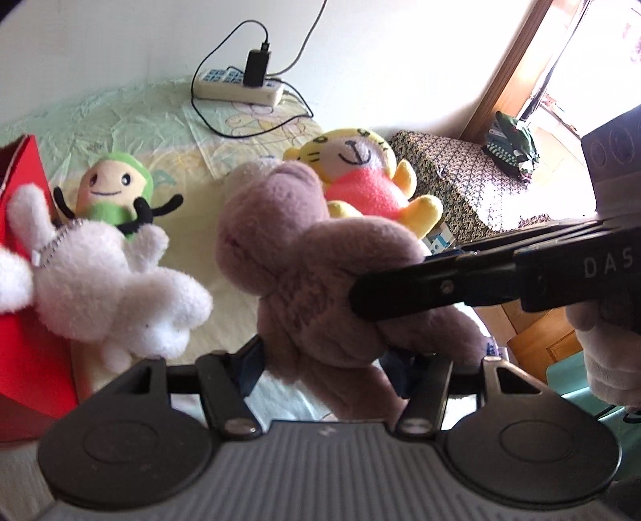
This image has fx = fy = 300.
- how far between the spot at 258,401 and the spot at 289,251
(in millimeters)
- 138 millimeters
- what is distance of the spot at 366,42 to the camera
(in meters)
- 0.622 meters
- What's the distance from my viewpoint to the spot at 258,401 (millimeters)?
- 201 millimeters
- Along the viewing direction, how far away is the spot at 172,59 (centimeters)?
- 44.1 centimeters
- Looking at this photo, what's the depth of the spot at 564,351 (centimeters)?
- 107.0 centimeters
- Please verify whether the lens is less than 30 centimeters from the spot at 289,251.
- yes
